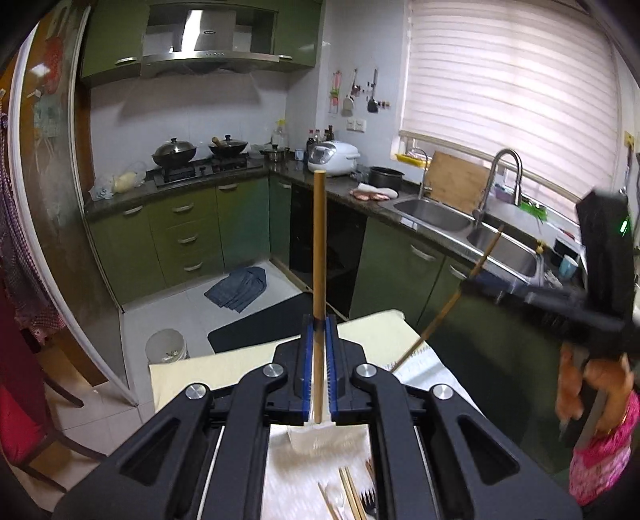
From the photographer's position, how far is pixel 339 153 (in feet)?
4.584

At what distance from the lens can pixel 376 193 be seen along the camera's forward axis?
1.132m

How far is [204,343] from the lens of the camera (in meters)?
1.303

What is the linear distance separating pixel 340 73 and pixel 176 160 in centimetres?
136.9

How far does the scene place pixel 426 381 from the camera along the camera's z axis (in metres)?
0.447

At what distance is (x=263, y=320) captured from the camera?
4.953 feet

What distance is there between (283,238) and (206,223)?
22.09 inches

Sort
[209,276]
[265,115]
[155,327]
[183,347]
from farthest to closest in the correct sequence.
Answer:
1. [265,115]
2. [209,276]
3. [155,327]
4. [183,347]

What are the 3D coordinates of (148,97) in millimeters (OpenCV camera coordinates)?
(-1265, -1229, 1189)

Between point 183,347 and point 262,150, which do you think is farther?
point 262,150

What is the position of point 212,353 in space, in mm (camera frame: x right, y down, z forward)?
(-605, 521, 1252)

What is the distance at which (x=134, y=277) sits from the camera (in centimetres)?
132.5

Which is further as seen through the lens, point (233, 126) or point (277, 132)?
point (277, 132)

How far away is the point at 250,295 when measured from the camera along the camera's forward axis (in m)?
1.703

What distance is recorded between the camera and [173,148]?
1.268 metres

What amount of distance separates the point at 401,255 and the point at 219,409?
3.362ft

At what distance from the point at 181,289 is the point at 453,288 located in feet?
5.667
